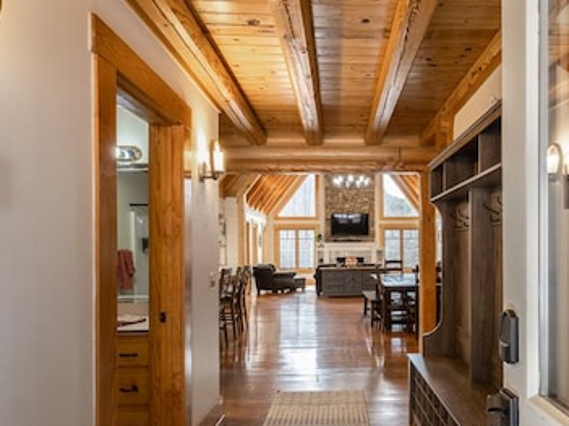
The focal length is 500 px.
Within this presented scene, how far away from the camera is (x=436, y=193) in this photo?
379cm

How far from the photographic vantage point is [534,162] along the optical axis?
0.95 metres

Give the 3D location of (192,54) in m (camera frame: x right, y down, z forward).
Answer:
(-0.51, -0.92, 3.13)

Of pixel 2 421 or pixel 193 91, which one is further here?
pixel 193 91

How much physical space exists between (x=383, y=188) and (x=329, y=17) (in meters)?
14.6

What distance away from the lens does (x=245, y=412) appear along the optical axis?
4017 millimetres

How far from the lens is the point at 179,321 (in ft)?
10.1

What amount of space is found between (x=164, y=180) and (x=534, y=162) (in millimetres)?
2461

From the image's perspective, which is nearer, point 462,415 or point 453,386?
point 462,415

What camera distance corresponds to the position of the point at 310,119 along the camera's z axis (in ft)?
14.3

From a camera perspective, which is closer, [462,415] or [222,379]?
[462,415]

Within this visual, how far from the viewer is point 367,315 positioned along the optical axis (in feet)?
29.9

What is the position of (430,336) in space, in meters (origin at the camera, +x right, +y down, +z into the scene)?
(1.11, 0.94, 3.59)

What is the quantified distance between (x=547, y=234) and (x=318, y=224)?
1639 cm

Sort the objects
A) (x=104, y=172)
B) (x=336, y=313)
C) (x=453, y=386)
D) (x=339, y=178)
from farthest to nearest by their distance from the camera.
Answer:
(x=339, y=178)
(x=336, y=313)
(x=453, y=386)
(x=104, y=172)

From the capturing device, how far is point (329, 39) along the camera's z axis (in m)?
2.94

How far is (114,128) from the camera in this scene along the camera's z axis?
232 cm

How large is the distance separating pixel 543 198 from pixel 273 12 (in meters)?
1.82

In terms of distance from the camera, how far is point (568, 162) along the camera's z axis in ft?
3.50

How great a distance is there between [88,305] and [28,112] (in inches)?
28.5

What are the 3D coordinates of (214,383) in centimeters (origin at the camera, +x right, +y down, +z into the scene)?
(-52, 132, 389)

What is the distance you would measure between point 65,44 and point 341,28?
1.41 metres

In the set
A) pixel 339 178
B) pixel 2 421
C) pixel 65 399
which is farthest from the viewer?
pixel 339 178
